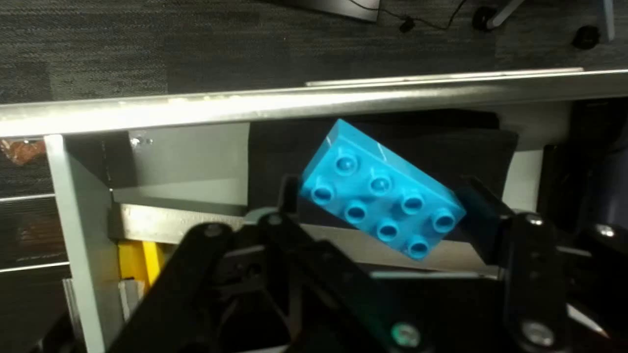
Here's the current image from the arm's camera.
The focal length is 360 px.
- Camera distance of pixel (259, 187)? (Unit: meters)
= 0.277
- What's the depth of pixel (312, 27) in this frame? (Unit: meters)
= 1.031
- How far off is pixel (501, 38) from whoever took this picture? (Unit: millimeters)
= 1132
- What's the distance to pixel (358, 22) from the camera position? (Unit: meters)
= 1.051
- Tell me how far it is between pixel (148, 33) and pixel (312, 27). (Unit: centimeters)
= 44.5
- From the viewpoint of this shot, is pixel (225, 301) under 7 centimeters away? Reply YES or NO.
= NO
